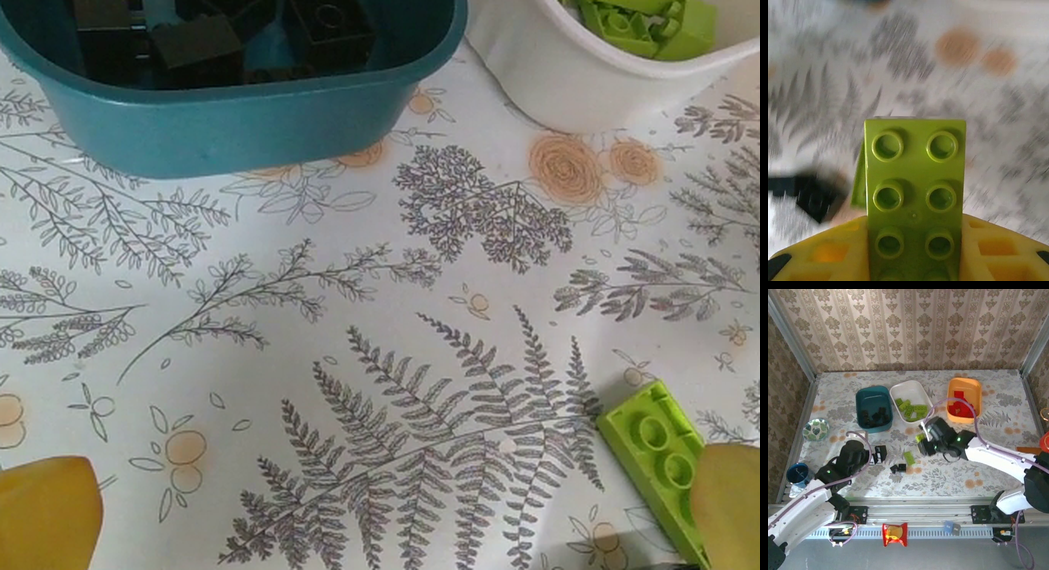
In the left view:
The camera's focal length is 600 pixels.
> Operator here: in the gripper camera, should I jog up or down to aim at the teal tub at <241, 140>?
up
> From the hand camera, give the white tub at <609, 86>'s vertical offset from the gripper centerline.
up: 3 cm
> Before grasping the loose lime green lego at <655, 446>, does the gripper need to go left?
no
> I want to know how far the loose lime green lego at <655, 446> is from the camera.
about 23 cm
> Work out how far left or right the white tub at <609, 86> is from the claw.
right: 9 cm
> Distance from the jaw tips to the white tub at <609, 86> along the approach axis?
about 19 cm
